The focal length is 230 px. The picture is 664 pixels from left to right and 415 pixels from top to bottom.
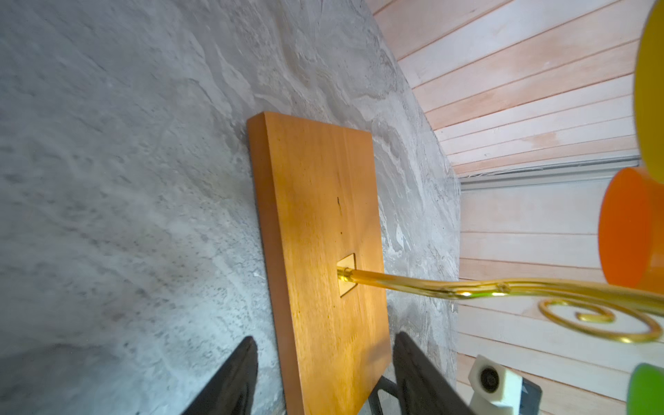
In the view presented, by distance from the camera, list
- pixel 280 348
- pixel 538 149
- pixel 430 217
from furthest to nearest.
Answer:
1. pixel 538 149
2. pixel 430 217
3. pixel 280 348

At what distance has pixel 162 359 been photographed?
0.10 metres

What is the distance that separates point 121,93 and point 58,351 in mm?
89

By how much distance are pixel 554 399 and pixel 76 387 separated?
2.580 feet

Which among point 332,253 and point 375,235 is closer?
point 332,253

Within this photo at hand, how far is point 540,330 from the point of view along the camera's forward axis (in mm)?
535

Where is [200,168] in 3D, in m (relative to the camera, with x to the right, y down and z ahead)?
(-0.061, -0.020, 0.114)

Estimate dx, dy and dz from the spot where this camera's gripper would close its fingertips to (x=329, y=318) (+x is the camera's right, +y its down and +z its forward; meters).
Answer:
(0.002, 0.017, 0.062)

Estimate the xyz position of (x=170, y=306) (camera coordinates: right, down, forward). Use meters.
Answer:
(-0.069, 0.039, 0.104)

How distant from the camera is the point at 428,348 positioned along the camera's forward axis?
389 mm

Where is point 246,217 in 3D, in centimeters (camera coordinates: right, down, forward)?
(-4.5, 0.3, 13.3)

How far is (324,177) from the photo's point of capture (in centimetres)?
15.5

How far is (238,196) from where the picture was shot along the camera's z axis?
12.9 cm

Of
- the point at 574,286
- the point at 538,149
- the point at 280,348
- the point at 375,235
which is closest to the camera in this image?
the point at 574,286

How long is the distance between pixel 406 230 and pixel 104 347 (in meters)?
0.31

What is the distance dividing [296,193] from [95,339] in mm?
100

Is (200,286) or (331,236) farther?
(331,236)

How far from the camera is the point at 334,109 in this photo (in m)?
0.20

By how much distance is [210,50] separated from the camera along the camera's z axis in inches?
4.66

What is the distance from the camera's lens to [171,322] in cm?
10.4

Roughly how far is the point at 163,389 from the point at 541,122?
0.62 metres

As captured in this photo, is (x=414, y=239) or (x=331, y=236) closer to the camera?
(x=331, y=236)

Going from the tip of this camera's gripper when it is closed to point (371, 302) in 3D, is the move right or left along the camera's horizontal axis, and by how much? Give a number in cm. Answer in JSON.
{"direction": "right", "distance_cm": 3.9}

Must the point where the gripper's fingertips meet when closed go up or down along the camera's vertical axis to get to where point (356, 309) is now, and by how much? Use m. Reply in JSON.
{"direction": "down", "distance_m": 0.021}

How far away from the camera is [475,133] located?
478mm

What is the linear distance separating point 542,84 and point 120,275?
53.2 centimetres

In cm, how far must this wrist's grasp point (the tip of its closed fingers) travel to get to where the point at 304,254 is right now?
5.4
